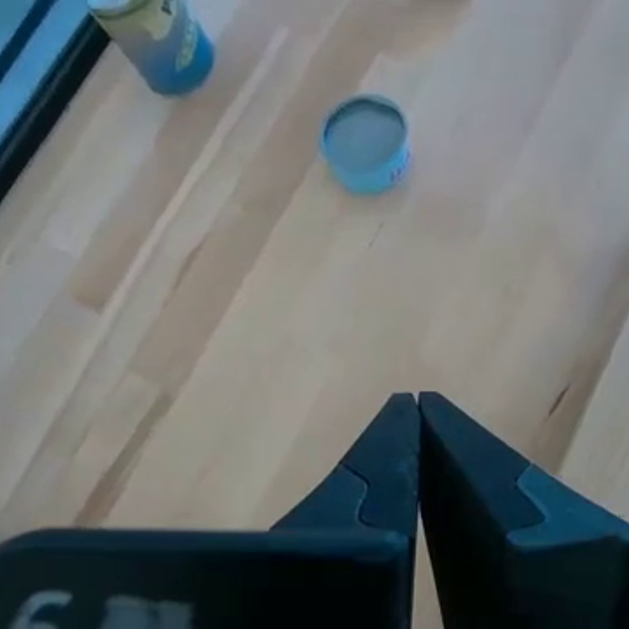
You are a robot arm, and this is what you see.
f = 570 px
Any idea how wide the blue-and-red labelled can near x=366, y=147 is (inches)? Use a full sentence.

The blue-and-red labelled can near x=366, y=147 measures 2.4 inches across.

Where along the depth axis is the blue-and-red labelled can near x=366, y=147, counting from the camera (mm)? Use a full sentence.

The depth of the blue-and-red labelled can near x=366, y=147 is 413 millimeters.

